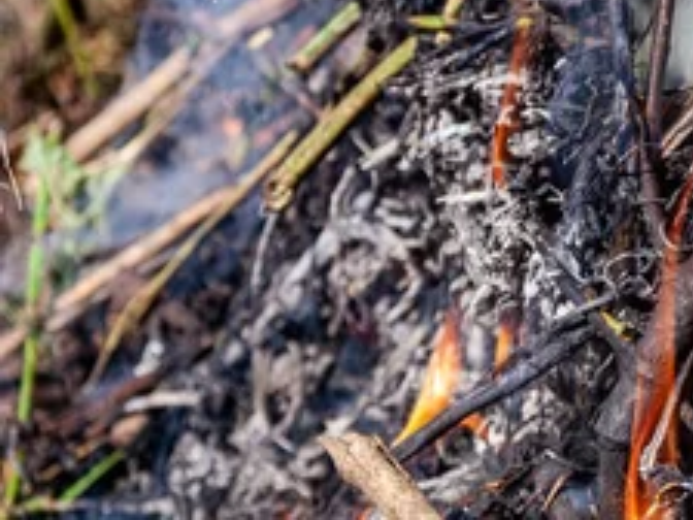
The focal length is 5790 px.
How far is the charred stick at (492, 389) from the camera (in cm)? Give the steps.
Endpoints: (394, 454), (592, 329)
Real size ~ 10.7 cm
Apparent size = sqrt((592 - 394)**2 + (454 - 329)**2) = 234 px
Depth = focal length * real size / apparent size = 5790 * 10.7 / 234 = 264.8 cm
